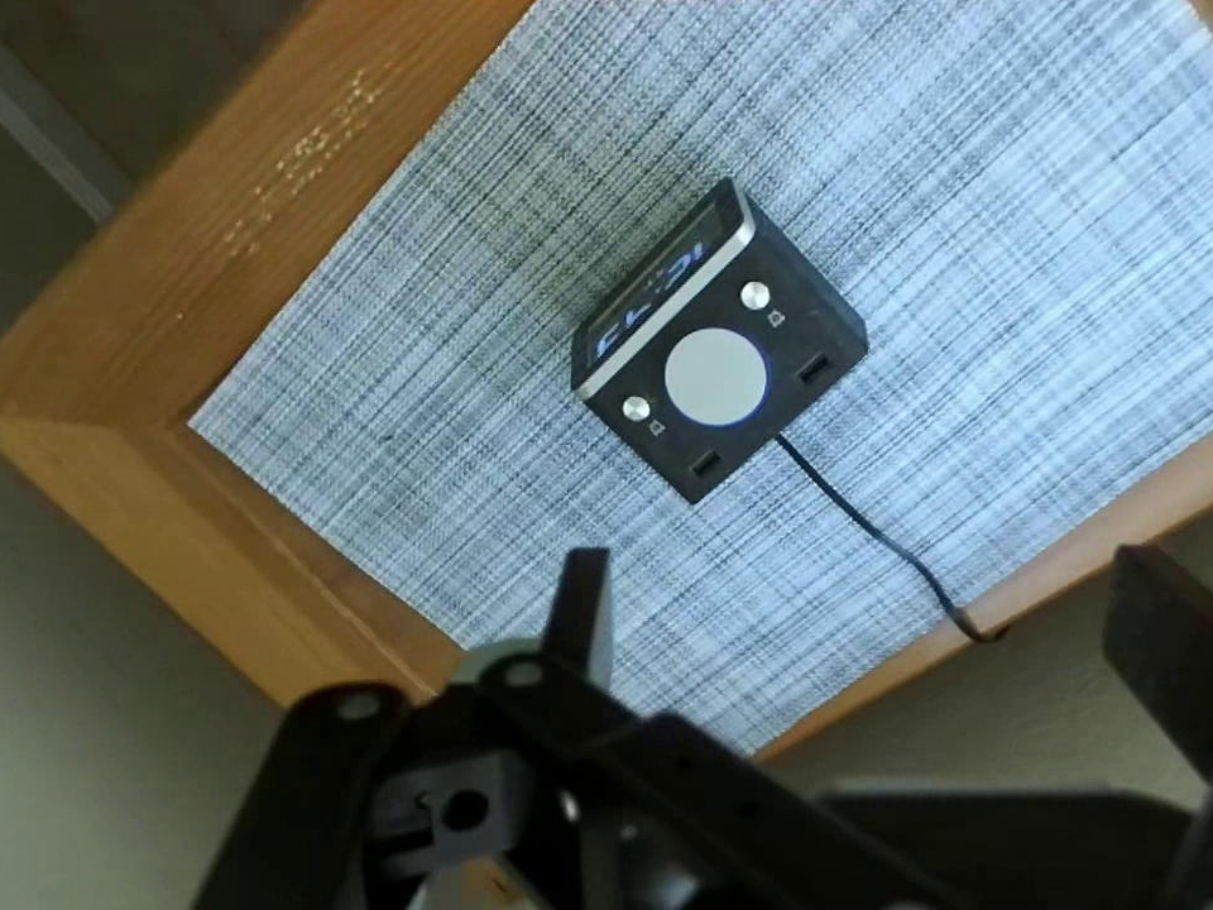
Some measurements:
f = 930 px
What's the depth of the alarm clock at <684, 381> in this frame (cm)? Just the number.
35.6
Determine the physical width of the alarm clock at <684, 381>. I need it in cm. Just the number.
10.0
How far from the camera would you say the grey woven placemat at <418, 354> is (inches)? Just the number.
16.9
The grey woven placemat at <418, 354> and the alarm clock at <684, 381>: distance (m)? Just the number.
0.145
